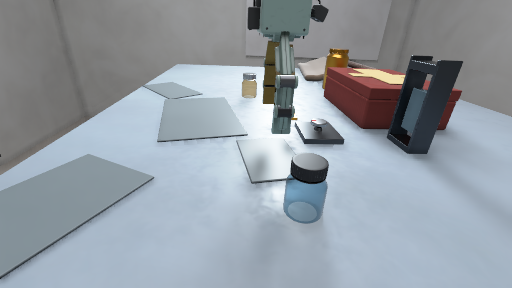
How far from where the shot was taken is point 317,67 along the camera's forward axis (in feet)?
4.803

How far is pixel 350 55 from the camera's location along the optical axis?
2.548 meters

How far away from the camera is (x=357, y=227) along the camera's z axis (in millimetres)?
352

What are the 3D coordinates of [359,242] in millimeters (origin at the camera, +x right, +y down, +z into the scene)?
(139, 132, 327)

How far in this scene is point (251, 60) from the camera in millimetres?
2534

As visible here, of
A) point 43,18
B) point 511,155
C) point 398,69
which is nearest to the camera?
point 511,155

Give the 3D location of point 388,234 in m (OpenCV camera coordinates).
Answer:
(0.186, 0.127, 0.342)

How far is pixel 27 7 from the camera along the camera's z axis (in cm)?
194.2

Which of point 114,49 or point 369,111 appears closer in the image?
point 369,111

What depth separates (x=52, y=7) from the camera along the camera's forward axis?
86.65 inches

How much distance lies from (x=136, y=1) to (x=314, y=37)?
172.0 cm

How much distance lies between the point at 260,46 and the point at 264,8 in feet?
7.249

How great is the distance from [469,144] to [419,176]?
286mm

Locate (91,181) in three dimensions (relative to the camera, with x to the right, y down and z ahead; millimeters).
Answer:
(-281, 64, 416)

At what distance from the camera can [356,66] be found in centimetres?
145.9

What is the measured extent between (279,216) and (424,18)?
9.019ft

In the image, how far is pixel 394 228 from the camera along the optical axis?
353 mm

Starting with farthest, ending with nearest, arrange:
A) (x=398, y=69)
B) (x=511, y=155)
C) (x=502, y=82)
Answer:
(x=398, y=69)
(x=502, y=82)
(x=511, y=155)

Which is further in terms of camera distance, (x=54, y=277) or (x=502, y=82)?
(x=502, y=82)

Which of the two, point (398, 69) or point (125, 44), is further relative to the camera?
point (398, 69)

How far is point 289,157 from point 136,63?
2.493m

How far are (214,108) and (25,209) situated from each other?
0.537 meters

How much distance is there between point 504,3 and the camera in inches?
62.15
